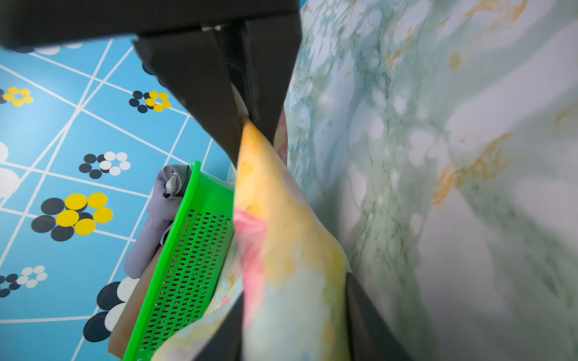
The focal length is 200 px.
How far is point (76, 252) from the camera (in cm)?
43.9
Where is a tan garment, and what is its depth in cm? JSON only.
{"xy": [121, 334], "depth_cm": 35.0}
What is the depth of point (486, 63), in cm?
10.5
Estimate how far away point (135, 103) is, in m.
0.521
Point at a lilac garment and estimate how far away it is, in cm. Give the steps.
Pixel: (171, 182)
Edge pixels: (135, 278), (178, 165)
Size in the image = sqrt((178 - 135)^2 + (278 - 165)^2) = 121 px
Physical size ≈ 25.6 cm
Distance from the camera = focal length * physical size / size in the image = 200 * 25.6 / 121 = 42.3 cm
